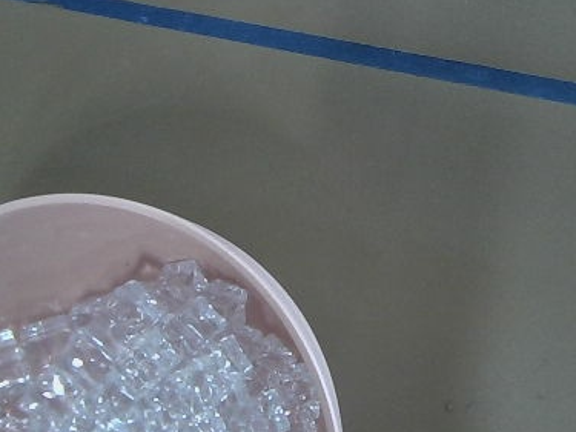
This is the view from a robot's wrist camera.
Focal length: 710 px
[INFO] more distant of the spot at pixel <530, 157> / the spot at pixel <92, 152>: the spot at pixel <92, 152>
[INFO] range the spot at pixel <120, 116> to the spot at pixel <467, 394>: 21.8 centimeters
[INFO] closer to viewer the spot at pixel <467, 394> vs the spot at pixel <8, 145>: the spot at pixel <467, 394>
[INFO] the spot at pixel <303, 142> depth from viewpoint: 34.5 centimeters
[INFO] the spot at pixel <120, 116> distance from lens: 36.9 centimeters
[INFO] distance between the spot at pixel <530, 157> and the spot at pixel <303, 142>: 10.8 centimeters
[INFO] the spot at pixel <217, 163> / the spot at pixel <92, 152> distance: 6.7 centimeters
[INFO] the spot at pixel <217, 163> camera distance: 35.7 centimeters
